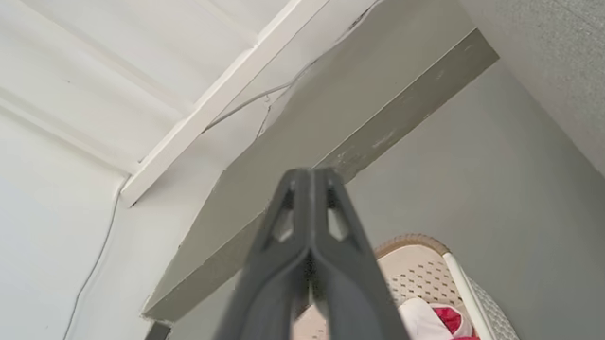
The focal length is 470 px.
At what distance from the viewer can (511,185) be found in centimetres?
59.0

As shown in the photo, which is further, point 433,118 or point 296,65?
point 296,65

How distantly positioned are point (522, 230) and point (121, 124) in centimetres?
80.6

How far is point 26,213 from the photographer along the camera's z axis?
903 millimetres

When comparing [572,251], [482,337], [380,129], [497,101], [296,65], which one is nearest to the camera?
[482,337]

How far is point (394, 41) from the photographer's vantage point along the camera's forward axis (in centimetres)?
84.4

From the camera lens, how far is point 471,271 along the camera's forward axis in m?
0.577

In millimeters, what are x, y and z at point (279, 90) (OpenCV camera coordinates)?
(-50, -196, 1120)

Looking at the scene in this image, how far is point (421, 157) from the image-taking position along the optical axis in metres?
0.733

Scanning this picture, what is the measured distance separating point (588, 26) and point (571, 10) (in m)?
0.018

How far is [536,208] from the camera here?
549mm

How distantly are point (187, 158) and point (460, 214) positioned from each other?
668 mm

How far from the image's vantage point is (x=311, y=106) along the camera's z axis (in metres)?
0.960

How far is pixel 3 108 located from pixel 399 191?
0.733 metres

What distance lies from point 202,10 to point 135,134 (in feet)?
1.005

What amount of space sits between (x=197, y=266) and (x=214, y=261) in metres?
0.040

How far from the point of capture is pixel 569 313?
0.471 m

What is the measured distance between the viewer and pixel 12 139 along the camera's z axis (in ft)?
2.896

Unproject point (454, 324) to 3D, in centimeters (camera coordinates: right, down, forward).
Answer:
(17.2, 17.2, 52.8)

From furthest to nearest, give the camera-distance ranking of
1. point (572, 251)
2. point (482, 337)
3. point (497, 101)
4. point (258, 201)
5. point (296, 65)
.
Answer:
1. point (296, 65)
2. point (258, 201)
3. point (497, 101)
4. point (572, 251)
5. point (482, 337)

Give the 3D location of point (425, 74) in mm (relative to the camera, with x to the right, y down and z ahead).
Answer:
(199, -153, 729)

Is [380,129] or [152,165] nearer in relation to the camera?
[380,129]

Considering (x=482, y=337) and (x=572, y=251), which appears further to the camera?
(x=572, y=251)
